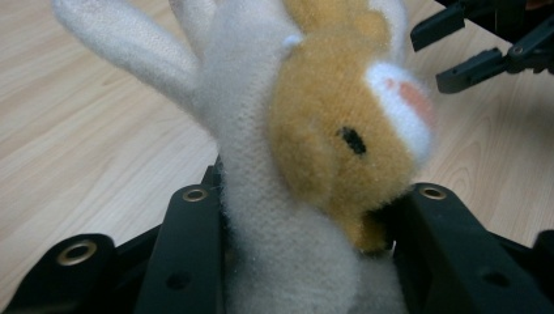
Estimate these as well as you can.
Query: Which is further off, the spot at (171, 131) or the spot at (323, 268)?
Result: That would be the spot at (171, 131).
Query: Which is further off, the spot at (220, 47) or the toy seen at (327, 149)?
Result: That would be the spot at (220, 47).
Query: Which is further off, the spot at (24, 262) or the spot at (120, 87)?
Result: That would be the spot at (120, 87).
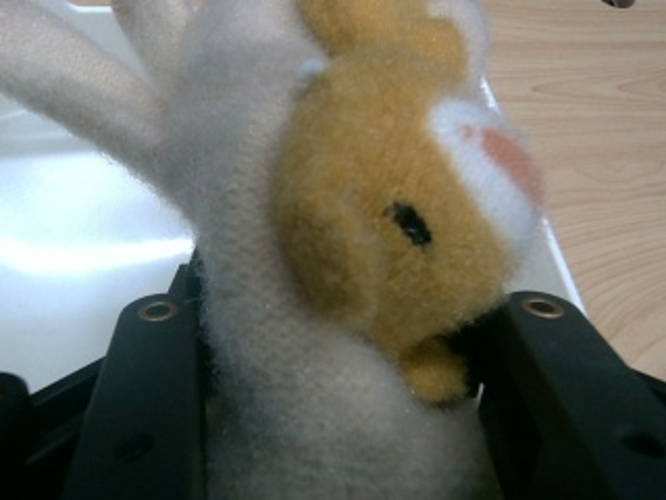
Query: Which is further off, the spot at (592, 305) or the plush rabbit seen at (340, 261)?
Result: That would be the spot at (592, 305).
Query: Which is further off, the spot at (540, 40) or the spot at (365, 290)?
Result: That would be the spot at (540, 40).
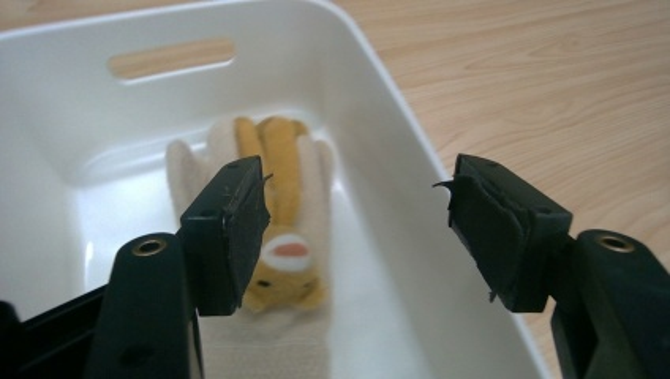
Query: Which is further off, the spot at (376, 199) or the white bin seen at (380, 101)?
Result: That would be the spot at (376, 199).
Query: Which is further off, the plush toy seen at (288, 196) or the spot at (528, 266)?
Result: That would be the plush toy seen at (288, 196).
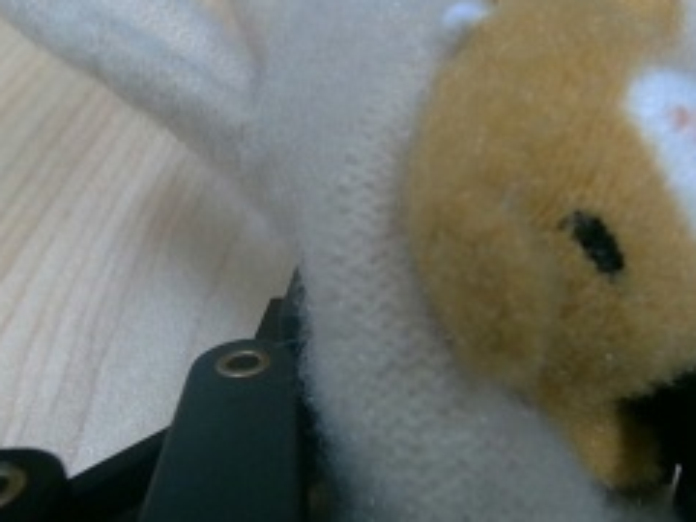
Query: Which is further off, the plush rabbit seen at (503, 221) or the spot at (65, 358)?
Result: That would be the spot at (65, 358).
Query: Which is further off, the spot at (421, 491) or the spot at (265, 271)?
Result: That would be the spot at (265, 271).
